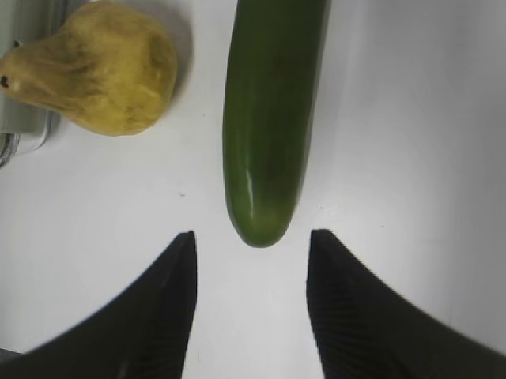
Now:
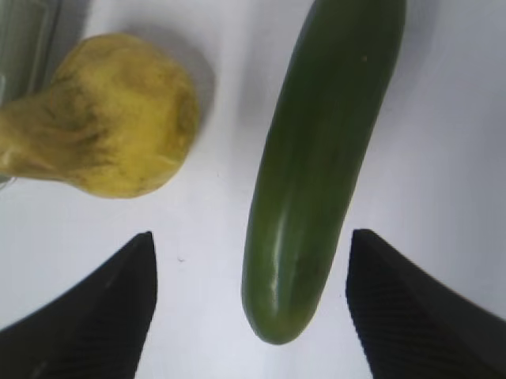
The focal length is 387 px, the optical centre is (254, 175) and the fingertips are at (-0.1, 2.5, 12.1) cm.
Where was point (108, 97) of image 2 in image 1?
[93, 39]
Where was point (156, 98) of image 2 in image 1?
[132, 37]
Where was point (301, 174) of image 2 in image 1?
[258, 85]
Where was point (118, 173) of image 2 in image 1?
[108, 102]
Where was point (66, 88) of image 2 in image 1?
[61, 34]
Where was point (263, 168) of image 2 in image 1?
[227, 88]
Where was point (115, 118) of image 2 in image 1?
[99, 54]
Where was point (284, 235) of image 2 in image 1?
[251, 140]
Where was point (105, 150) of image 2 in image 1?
[94, 80]
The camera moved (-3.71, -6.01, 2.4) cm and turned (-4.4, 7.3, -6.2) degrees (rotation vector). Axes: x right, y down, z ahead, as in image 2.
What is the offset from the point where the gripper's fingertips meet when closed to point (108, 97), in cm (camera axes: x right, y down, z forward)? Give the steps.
Same point in image 1: (93, 39)
Lens distortion: small
With the camera's turn undone = (93, 39) rotated by (4.4, -7.3, 6.2) degrees = (44, -27)
Parallax in y = -27 - 97 = -124 px
Pixels from centre = -27 - 175 = -202 px
Depth = (focal length * move down - pixels from centre * move ahead) / parallax = (387 * (-6.01) - (-202) * 2.4) / (-124) = (-2325.87 - (-484.8)) / (-124) = -1841.07 / (-124) = 14.8 cm
Right of the camera = (x - centre x) * depth / focal length = (108 - 254) * 14.8 / 387 = -5.6 cm
Down from the camera = (y - centre y) * depth / focal length = (97 - 175) * 14.8 / 387 = -3.0 cm
Offset = (right, down, depth) - fingertips = (-5.6, -3.0, 14.8) - (-0.1, 2.5, 12.1) = (-5.5, -5.5, 2.7) cm
If I closed now, would that point be between the fingertips? no
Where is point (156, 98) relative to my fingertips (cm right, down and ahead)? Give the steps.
Same point in image 1: (132, 37)
Lens distortion: small
With the camera's turn undone = (132, 37) rotated by (4.4, -7.3, 6.2) degrees = (89, -22)
Parallax in y = -22 - 98 = -120 px
Pixels from centre = -22 - 175 = -197 px
Depth = (focal length * move down - pixels from centre * move ahead) / parallax = (387 * (-6.01) - (-197) * 2.4) / (-120) = (-2325.87 - (-472.8)) / (-120) = -1853.07 / (-120) = 15.4 cm
Right of the camera = (x - centre x) * depth / focal length = (156 - 254) * 15.4 / 387 = -3.9 cm
Down from the camera = (y - centre y) * depth / focal length = (98 - 175) * 15.4 / 387 = -3.1 cm
Offset = (right, down, depth) - fingertips = (-3.9, -3.1, 15.4) - (-0.1, 2.5, 12.1) = (-3.8, -5.6, 3.3) cm
If I closed now, would that point be between the fingertips? no
